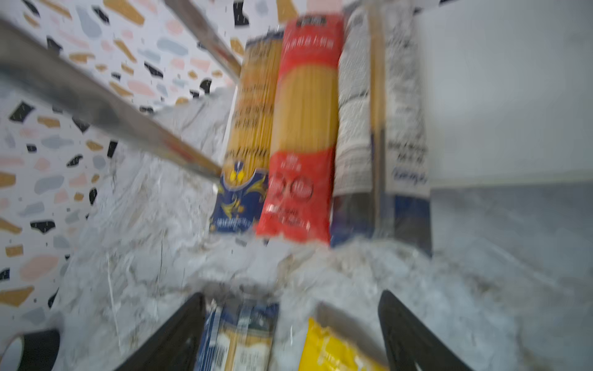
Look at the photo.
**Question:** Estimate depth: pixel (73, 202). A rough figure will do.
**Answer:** About 0.58 m

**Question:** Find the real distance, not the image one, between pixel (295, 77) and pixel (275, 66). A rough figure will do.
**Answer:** About 0.06 m

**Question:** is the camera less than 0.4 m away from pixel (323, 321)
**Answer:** Yes

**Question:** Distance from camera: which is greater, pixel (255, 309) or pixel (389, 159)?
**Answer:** Pixel (255, 309)

